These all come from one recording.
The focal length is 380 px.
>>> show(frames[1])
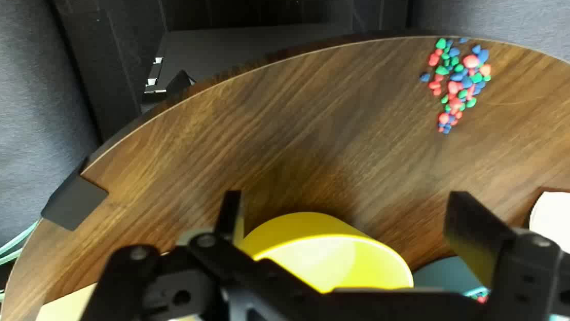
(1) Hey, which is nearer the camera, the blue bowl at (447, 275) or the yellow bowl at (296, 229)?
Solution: The yellow bowl, it seems.
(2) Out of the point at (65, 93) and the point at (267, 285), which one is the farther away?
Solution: That would be the point at (65, 93).
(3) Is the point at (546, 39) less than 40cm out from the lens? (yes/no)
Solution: No.
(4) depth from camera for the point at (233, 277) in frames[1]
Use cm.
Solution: Estimated at 9.1cm.
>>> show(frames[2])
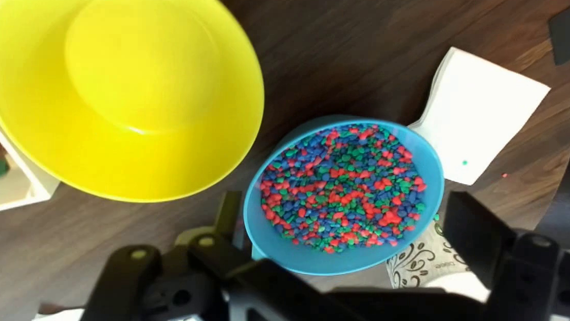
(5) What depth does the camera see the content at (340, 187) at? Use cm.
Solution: About 36.1cm.
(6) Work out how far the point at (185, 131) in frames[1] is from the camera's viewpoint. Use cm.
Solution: 27.5cm or so.
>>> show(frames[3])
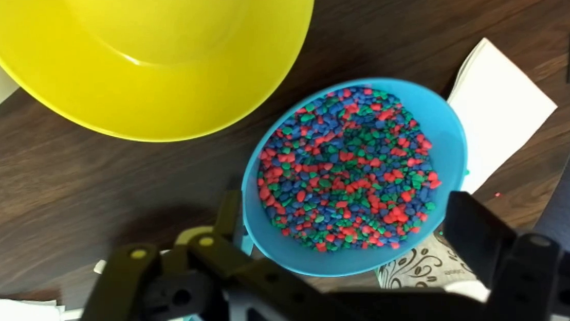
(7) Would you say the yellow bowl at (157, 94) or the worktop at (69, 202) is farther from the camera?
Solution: The worktop is farther.
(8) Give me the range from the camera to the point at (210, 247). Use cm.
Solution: Estimated at 11.0cm.
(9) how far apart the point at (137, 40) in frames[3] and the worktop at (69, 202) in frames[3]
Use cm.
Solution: Close to 15.5cm.
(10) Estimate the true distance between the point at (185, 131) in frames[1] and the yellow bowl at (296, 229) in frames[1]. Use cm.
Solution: Around 11.3cm, point to point.
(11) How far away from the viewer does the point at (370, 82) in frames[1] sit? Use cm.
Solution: 28.3cm from the camera.
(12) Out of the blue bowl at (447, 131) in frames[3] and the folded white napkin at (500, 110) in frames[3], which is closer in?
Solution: Going with the blue bowl.
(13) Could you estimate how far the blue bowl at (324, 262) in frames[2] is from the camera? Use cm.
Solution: About 38.0cm.
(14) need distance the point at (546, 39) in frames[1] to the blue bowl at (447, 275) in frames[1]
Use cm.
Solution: Around 79.8cm.
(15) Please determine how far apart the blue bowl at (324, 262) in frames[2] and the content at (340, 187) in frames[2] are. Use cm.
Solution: Around 8.0cm.
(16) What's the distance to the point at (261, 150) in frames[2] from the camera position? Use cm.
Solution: Roughly 36.2cm from the viewpoint.
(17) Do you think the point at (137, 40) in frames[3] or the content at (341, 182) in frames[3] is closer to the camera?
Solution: The point at (137, 40) in frames[3] is closest.
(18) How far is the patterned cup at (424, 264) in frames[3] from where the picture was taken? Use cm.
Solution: I'd say 31.4cm.
